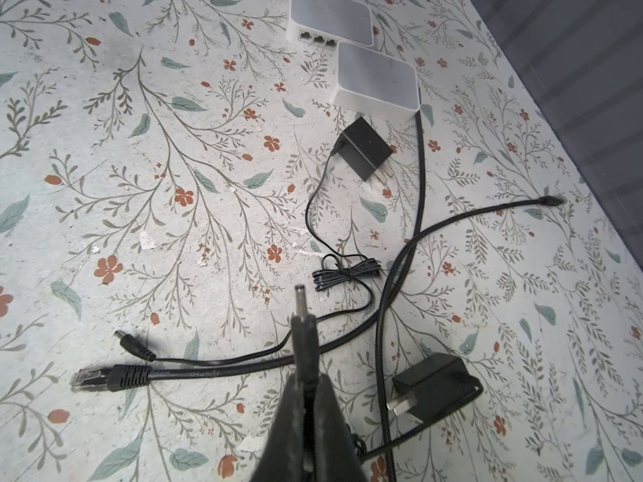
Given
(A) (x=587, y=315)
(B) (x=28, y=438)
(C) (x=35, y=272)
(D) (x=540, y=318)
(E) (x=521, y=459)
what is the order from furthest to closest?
(A) (x=587, y=315) > (D) (x=540, y=318) > (E) (x=521, y=459) > (C) (x=35, y=272) > (B) (x=28, y=438)

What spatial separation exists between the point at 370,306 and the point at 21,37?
37.2cm

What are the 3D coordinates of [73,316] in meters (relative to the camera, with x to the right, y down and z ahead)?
(-0.169, 0.048, 0.178)

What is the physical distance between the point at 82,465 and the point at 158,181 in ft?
0.605

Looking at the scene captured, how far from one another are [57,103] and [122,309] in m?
0.170

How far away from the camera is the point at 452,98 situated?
37.4cm

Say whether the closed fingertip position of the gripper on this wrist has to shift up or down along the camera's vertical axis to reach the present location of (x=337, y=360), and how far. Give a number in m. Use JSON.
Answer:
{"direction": "down", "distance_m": 0.044}

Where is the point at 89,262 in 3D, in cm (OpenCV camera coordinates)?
(-16.8, 1.5, 18.9)

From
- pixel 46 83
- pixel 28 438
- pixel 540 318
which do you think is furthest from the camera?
pixel 540 318

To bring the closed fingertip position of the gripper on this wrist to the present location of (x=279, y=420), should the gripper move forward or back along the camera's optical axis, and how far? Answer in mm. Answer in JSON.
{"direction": "back", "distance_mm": 26}

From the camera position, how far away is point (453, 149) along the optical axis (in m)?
0.346

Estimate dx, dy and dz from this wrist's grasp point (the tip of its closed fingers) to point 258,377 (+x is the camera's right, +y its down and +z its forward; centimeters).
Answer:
(-4.3, 4.8, 11.0)

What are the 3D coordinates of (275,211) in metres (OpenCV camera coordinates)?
(-0.043, -0.025, 0.246)

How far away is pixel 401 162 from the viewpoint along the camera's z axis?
31.2cm

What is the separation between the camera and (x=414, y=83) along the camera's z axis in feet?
1.062

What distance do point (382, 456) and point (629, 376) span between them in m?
0.323

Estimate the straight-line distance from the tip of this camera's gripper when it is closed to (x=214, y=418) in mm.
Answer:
135

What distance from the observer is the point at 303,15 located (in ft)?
0.978

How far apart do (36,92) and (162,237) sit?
0.153 metres

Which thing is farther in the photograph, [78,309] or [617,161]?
[617,161]

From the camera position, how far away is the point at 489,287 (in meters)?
0.300

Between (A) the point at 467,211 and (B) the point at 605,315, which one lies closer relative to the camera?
(A) the point at 467,211

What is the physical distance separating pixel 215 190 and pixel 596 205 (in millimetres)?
516

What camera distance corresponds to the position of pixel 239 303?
0.215 metres

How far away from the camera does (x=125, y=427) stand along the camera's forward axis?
0.172 metres

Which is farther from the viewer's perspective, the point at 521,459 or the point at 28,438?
the point at 521,459

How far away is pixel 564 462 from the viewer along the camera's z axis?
10.61 inches
